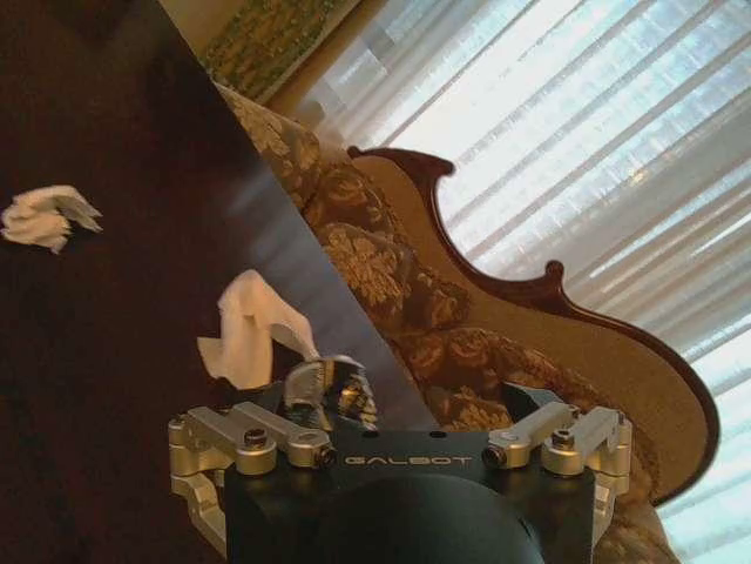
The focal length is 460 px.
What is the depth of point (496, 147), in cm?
226.0
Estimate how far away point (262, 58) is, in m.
2.151
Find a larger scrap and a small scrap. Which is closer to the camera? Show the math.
Larger scrap: at (252, 334), depth: about 35.3 cm
Small scrap: at (47, 216), depth: about 27.6 cm
Comparison: 27.6 < 35.3
Closer to the camera: small scrap
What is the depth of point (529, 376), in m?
1.388
